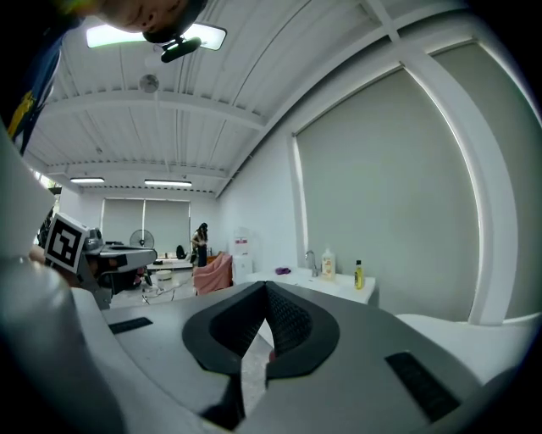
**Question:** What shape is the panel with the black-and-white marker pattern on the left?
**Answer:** It is square, seen at an angle.

**Question:** Does the camera see the spot at (190,222) at a greater distance than the spot at (234,221)?
**Answer:** yes

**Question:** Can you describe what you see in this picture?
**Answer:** Beyond my gripper is a white-walled room with large window blinds, a counter with bottles and a tap, a pink-covered item, a fan, and a person standing in the background, with part of another person's head close by at the top.

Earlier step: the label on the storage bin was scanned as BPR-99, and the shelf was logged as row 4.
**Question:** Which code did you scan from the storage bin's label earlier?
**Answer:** BPR-99

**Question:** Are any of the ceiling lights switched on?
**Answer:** Yes, there are lit lights on the ceiling.

**Question:** How far does the tap at (314,272) lie from the point of view of this shot? No need to be exact.
**Answer:** approx. 1.1 m

**Question:** Distance of the spot at (257,230) from the lens? No need to be exact.
**Answer:** approx. 2.1 m

